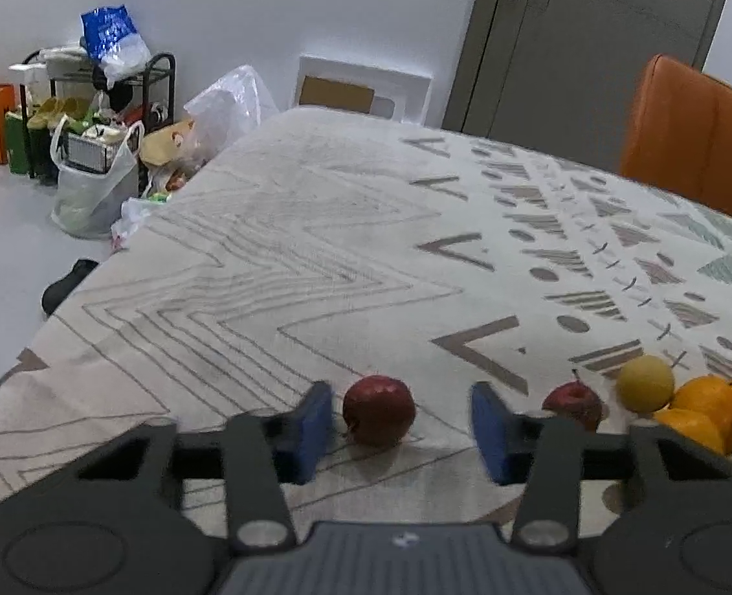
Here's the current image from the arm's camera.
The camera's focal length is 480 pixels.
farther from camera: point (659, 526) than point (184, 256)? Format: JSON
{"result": false}
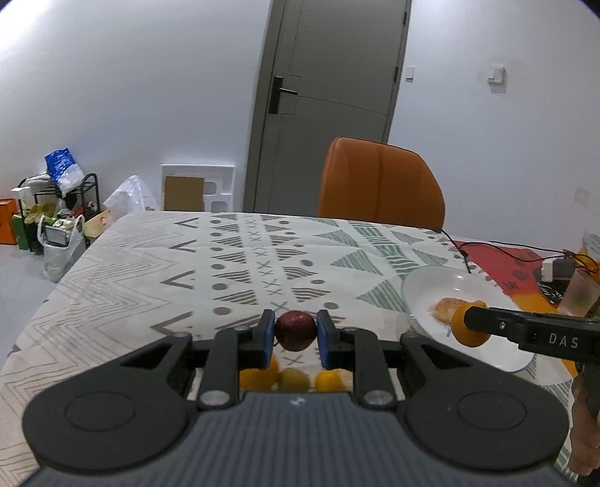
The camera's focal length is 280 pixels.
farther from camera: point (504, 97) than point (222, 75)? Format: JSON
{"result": false}
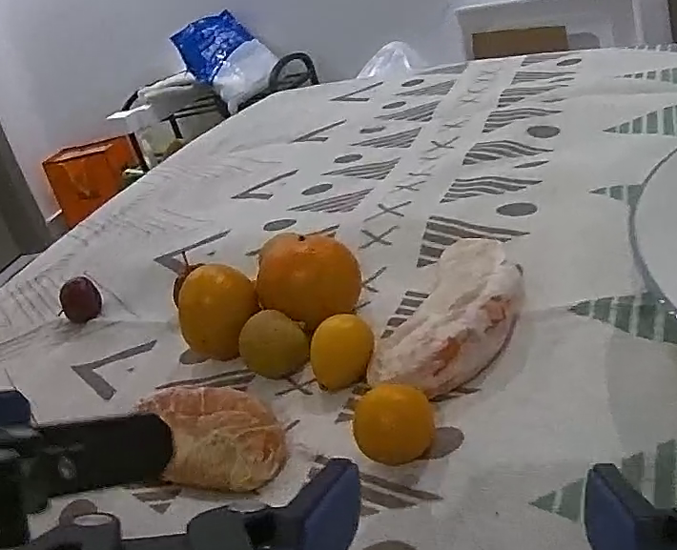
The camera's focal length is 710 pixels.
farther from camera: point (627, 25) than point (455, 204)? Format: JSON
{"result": true}
